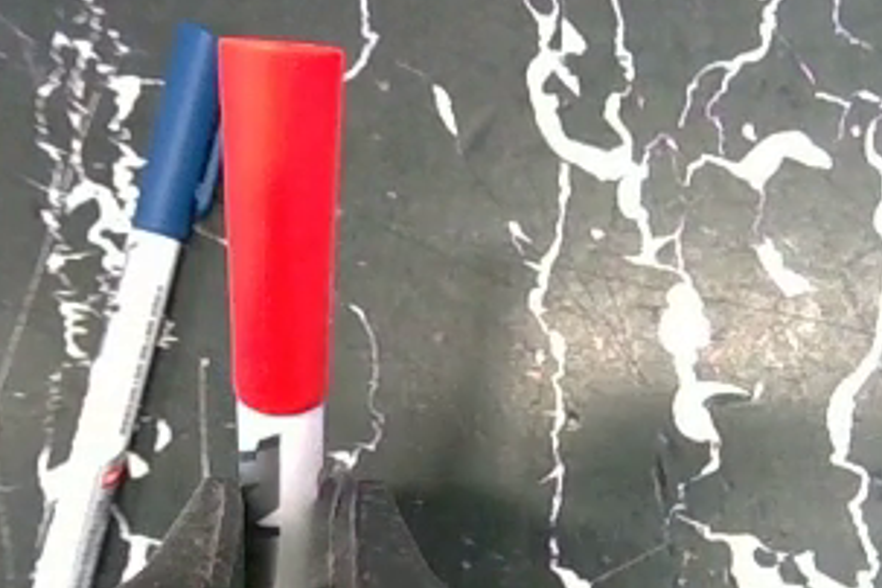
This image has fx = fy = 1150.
1. Would the red cap near (277, 82) take up more of the picture if it were relocated to the blue-capped pen near (187, 149)'s position?
No.
2. If the camera may only move in a straight line, which of the blue-capped pen near (187, 149) or the red cap near (277, 82) is the longer trip to bump?
The blue-capped pen.
